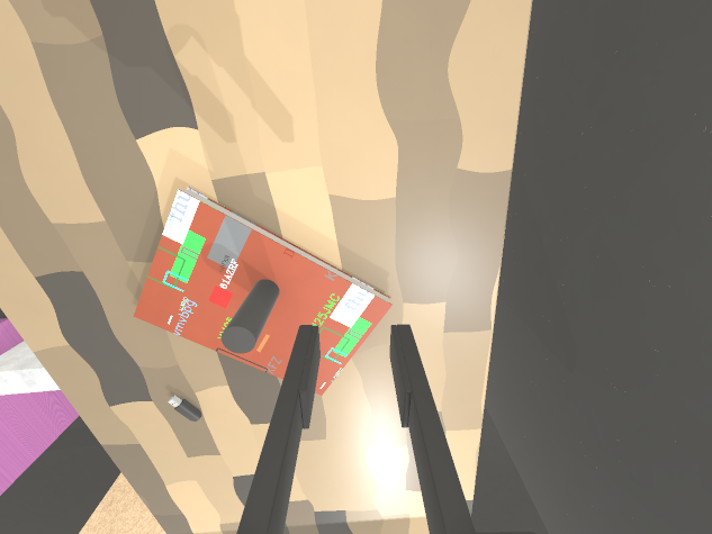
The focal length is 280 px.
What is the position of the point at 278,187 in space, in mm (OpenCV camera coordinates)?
(-71, -73, 258)

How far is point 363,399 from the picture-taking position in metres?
0.371

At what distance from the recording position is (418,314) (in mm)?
317

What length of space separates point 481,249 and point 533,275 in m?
0.494

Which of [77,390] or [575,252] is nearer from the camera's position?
[77,390]

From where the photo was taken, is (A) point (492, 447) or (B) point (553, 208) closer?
(B) point (553, 208)

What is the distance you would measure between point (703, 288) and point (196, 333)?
589 mm

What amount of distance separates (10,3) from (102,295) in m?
0.241

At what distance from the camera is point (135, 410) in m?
0.376

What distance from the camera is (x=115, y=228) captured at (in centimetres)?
27.2

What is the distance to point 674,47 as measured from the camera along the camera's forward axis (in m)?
0.339

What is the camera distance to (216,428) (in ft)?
1.286

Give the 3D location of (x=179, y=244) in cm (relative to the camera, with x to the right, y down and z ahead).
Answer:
(-16.4, -2.2, 26.3)

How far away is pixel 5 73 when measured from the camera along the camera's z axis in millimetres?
220

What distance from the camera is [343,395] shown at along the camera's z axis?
0.368 m

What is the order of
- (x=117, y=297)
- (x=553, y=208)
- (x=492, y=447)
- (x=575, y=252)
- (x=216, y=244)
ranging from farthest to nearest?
(x=492, y=447) → (x=553, y=208) → (x=575, y=252) → (x=117, y=297) → (x=216, y=244)

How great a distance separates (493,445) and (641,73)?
175.2 cm
